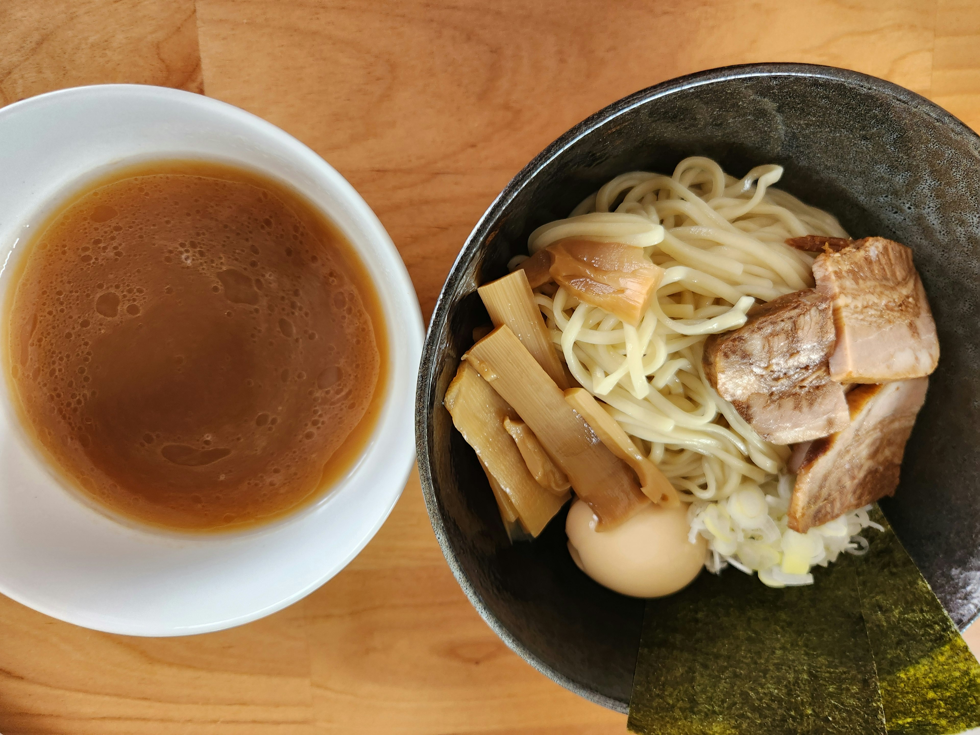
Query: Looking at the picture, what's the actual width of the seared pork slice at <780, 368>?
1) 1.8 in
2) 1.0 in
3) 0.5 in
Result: 1
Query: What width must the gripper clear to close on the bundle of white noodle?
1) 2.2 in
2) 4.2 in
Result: 2
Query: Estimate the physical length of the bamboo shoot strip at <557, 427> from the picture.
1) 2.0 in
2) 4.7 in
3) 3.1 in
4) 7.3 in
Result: 3
